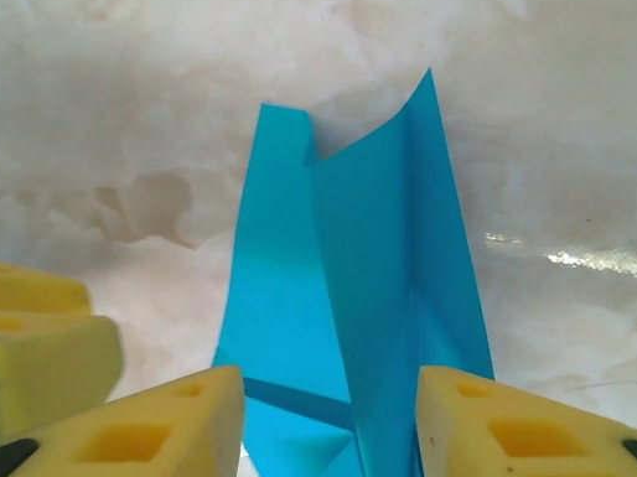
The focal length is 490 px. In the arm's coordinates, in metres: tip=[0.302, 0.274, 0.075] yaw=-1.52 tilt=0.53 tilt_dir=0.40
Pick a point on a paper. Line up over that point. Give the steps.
Paper: at (324, 363)
Spot straight below the gripper: (372, 321)
Gap right in the picture ≈ -0.015 m
Gap up in the picture ≈ -0.012 m
Picture right, in the arm's axes = (cos(yaw), sin(yaw)) = (cos(-1.52), sin(-1.52)) = (0.051, -0.999)
Picture up, in the arm's axes = (-sin(yaw), cos(yaw)) = (0.999, 0.051)
Move = gap right × picture right + gap up × picture up = -0.015 × (0.051, -0.999) + (-0.012) × (0.999, 0.051) = (-0.013, 0.014) m
New position = tip + move = (0.302, 0.274) + (-0.013, 0.014) = (0.289, 0.288) m
Length of the move = √((-0.013)² + 0.014²) = 0.019 m
Lined up before the move (within 0.02 m)? 0.019 < 0.02, so yes
